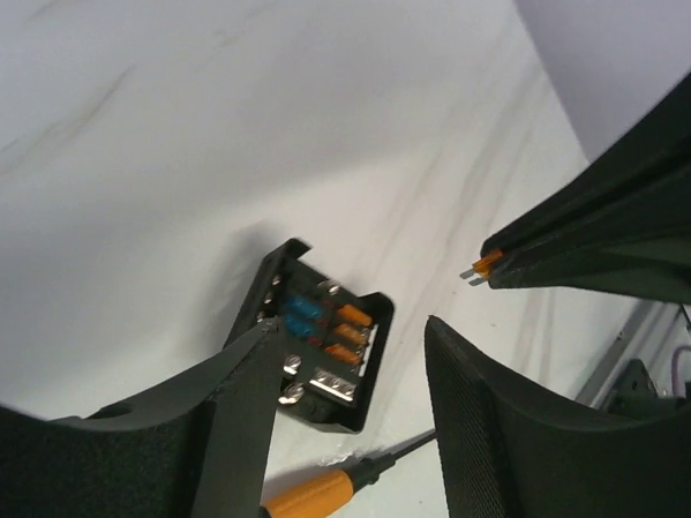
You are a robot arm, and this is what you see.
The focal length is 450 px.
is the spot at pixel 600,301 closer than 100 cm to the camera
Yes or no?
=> yes
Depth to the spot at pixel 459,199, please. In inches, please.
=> 16.5 in
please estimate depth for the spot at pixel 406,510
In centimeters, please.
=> 29.2 cm
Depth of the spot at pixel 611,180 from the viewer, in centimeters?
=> 13.6 cm
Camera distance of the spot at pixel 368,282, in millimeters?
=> 326 mm
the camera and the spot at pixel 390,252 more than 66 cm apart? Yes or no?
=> no
